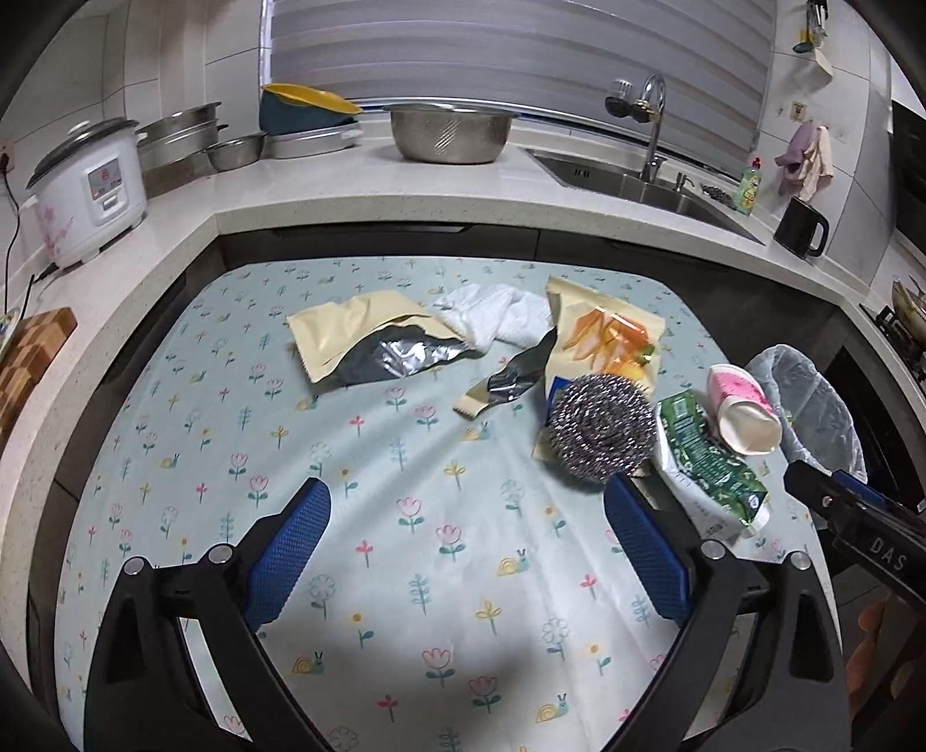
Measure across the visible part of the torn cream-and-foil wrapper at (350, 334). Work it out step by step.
Physical size ≈ 11.3 cm
Edges: (298, 350), (427, 311)
Size in the image = sqrt((427 - 298)^2 + (350 - 311)^2) = 135 px
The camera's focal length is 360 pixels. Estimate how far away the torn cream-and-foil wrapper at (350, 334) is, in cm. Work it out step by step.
Depth = focal length * physical size / size in the image = 360 * 11.3 / 135 = 30.1 cm
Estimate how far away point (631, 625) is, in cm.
15.8
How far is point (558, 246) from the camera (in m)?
0.509
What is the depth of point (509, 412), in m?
0.270
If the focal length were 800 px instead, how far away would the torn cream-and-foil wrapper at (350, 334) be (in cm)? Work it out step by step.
Depth = focal length * physical size / size in the image = 800 * 11.3 / 135 = 67.0 cm
